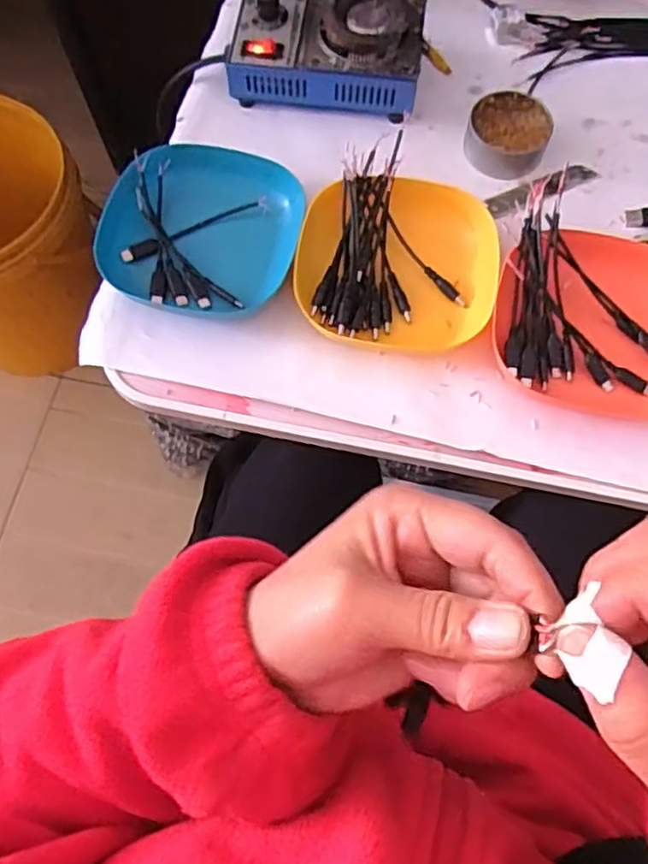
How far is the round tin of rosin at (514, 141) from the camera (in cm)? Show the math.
Edge pixels: (464, 135), (551, 135)
Real span ≈ 7.0 cm
Apparent span = 551 − 464 = 87 px
Focal length ≈ 680 px
Distance = focal length × real span ÷ apparent span = 680 × 7.0 ÷ 87 = 54.7 cm
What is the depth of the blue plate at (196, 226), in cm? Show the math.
Edge pixels: (95, 230), (300, 230)
Real span ≈ 15.2 cm
Apparent span = 300 − 95 = 205 px
Distance = focal length × real span ÷ apparent span = 680 × 15.2 ÷ 205 = 50.4 cm
